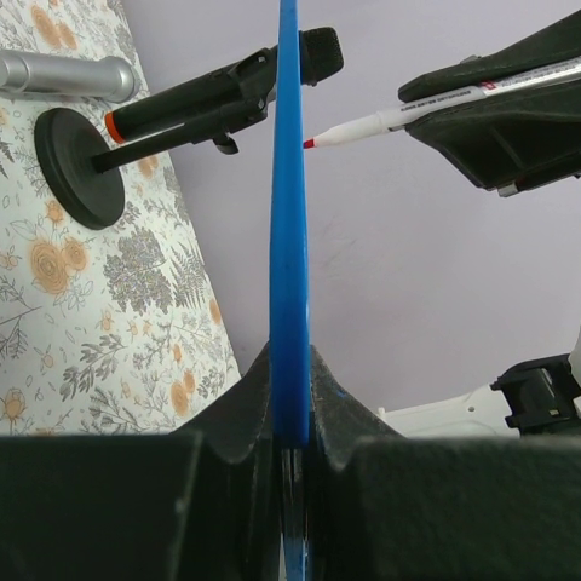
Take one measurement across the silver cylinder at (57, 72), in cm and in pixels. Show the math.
Actual size ~ 3.1 cm
Edge pixels: (56, 93), (58, 57)
Apparent size = sqrt((58 - 56)**2 + (93 - 57)**2) = 36 px
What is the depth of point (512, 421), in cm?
46.3
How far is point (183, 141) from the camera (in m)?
0.431
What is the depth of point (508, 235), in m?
0.747
